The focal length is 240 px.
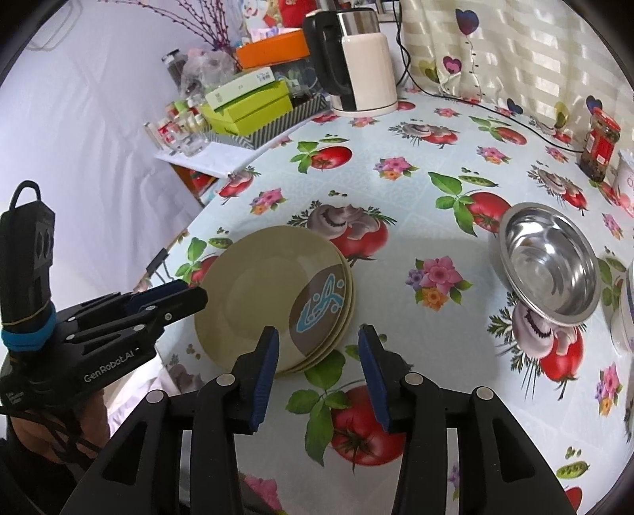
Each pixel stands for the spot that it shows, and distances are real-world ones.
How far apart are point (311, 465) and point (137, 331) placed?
0.156m

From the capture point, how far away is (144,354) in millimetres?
94

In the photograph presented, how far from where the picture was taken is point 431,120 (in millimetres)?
355

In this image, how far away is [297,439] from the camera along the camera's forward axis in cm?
16.0

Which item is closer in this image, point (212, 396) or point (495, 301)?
point (212, 396)

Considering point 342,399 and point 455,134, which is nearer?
point 342,399

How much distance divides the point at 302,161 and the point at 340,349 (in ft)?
0.967

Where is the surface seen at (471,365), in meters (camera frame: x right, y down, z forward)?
(0.123, 0.076, 0.153)

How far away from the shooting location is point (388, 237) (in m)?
0.240

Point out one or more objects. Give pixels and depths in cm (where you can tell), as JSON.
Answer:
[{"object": "jar", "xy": [600, 144]}, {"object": "kettle", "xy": [357, 67], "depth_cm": 32.4}, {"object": "steel bowl", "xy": [550, 265]}]

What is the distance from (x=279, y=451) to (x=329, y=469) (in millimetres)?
43

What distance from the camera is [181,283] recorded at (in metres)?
0.178

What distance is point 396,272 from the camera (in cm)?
21.7

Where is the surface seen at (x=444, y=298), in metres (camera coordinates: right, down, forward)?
(0.111, 0.025, 0.190)

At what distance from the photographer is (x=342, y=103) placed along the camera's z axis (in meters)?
0.399

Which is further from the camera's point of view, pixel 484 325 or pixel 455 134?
pixel 455 134

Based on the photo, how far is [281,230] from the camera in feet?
0.802

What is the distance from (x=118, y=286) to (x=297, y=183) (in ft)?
3.650
